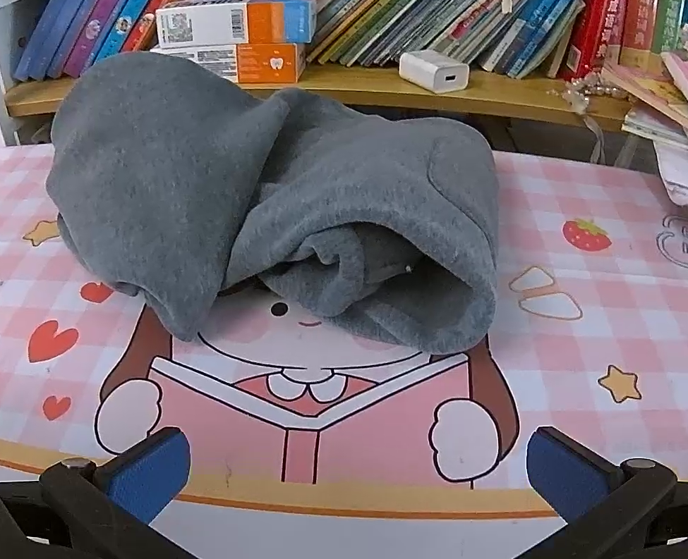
Query: What's the camera's distance to the spot at [60, 208] (cm)? A rough figure will do. Just the number.
Result: 29
Query: Does the camera see the spot at [528, 539] from a shorter distance than the spot at [621, 398]?
Result: yes
Query: Say which is more distant from the camera: the spot at [433, 173] or the spot at [241, 19].
Result: spot at [241, 19]
Query: Judging from the image, how far is the spot at [528, 539] from the spot at [65, 369] (cm)? A rough figure will do. Just the number.
Result: 24
Query: Can you tell how far the spot at [379, 394] is from the camera (cm)? A rough figure will do. Just the number.
Result: 25
Query: Depth of the spot at [65, 369] from the viewer (cm)? A rough figure will do. Just the number.
Result: 26
